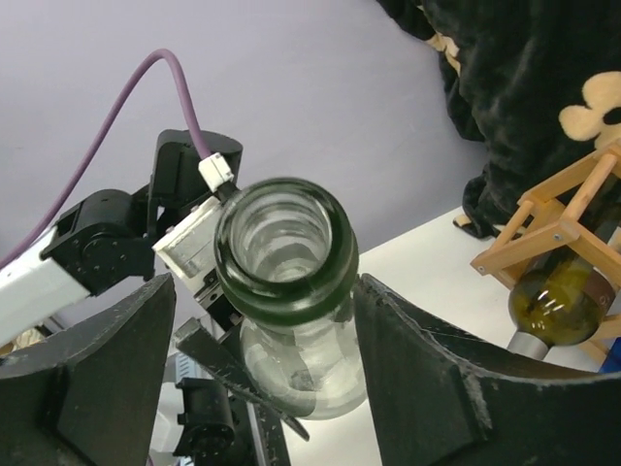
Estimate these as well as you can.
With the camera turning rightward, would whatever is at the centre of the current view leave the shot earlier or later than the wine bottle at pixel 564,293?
earlier
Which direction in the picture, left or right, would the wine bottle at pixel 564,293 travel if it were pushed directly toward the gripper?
left
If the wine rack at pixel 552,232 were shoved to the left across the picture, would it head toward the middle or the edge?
the middle
